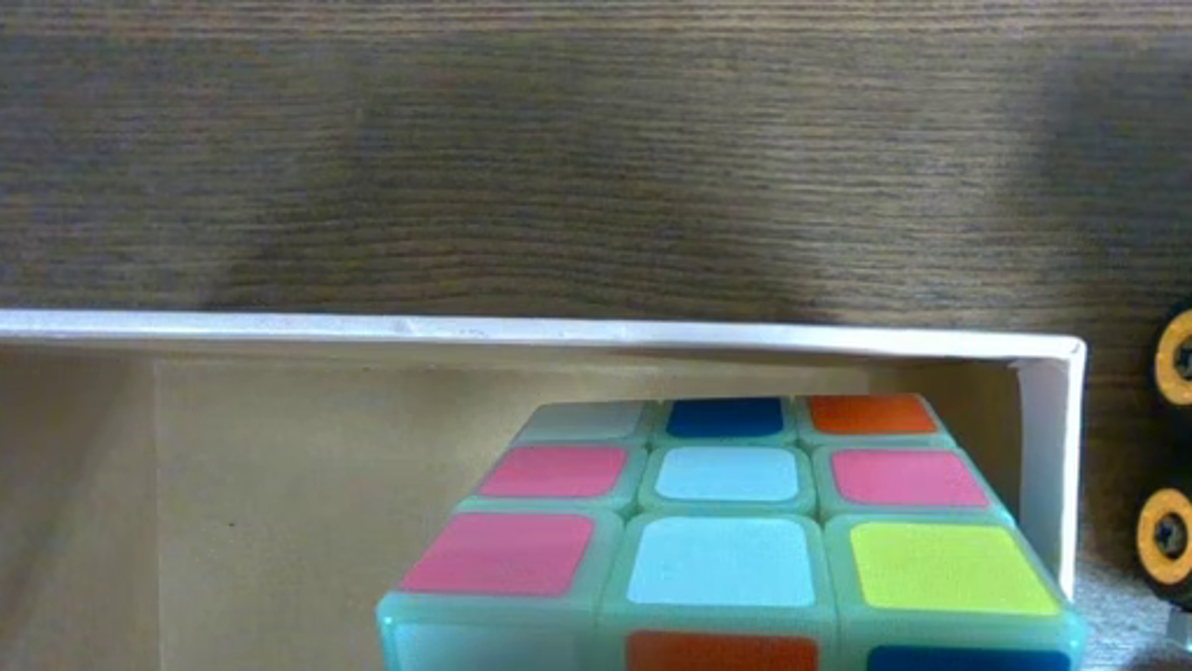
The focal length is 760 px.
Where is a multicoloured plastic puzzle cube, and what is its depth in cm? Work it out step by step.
Position in the image: (725, 616)
Endpoints: (382, 627), (1071, 611)
Size in the image = √((1071 − 382)² + (627 − 611)²) = 689 px
Actual size ≈ 5.9 cm
Distance from the camera = focal length × actual size / size in the image = 760 × 5.9 / 689 = 6.5 cm
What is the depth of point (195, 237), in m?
0.192
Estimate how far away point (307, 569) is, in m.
0.196
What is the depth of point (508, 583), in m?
0.069
